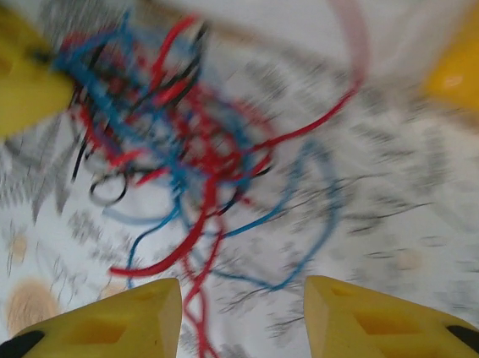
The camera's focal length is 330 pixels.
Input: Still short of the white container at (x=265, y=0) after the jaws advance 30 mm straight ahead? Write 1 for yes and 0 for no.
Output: 1
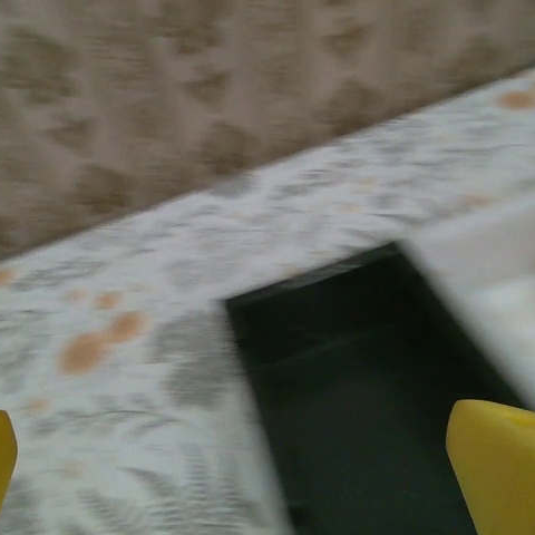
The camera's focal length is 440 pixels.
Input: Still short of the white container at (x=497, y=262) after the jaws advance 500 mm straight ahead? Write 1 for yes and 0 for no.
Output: 0
